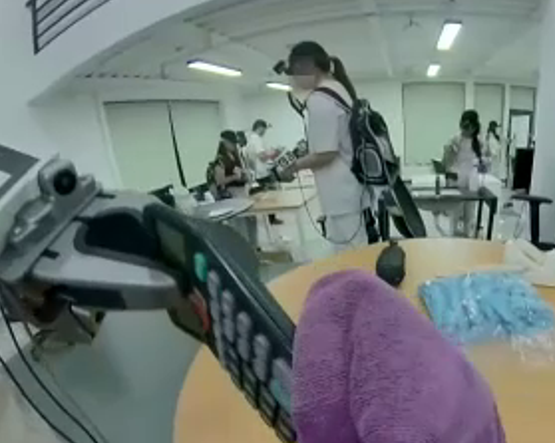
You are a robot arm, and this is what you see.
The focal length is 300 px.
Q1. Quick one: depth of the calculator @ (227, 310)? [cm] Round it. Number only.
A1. 15

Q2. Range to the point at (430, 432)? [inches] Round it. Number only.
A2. 3

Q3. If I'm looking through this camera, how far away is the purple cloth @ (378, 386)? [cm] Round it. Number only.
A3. 9

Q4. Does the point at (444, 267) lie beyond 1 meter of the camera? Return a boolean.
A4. false

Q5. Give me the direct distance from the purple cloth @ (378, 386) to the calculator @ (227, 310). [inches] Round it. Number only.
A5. 3

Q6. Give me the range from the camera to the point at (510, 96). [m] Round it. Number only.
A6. 4.67

